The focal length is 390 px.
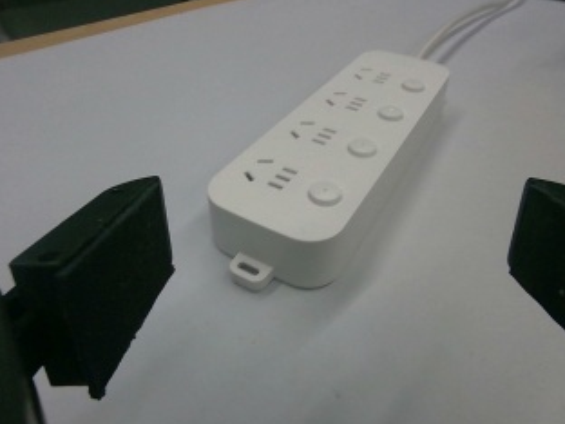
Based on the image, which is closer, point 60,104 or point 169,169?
point 169,169

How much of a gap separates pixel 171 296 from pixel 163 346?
24mm

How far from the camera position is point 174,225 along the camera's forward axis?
21.1 centimetres

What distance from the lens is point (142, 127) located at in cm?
28.3

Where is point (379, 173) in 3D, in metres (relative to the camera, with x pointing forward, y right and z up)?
(0.190, 0.048, 0.019)

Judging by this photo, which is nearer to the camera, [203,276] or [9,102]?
[203,276]

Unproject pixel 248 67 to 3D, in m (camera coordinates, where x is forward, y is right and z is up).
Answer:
(0.357, -0.030, 0.129)

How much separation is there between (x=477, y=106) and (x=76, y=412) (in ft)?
1.03

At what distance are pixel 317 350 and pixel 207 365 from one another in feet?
0.14

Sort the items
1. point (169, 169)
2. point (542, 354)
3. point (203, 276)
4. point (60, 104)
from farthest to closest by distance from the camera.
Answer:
point (60, 104), point (169, 169), point (203, 276), point (542, 354)

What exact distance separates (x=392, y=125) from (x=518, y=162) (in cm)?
9.4

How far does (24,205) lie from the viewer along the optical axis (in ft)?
0.74

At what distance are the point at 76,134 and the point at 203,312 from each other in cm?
17.8

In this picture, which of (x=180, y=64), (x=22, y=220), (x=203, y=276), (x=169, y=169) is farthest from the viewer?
(x=180, y=64)

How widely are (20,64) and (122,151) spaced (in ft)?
0.62

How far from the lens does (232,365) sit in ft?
0.50

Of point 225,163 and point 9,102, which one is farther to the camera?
point 9,102

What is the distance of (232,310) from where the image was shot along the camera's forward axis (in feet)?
0.56

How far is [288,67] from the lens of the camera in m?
0.36

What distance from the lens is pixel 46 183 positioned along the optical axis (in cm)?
24.0

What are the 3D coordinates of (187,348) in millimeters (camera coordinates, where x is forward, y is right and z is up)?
(159, -38, -55)

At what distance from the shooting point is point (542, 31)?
16.50 inches

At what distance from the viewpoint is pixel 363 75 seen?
0.27 m
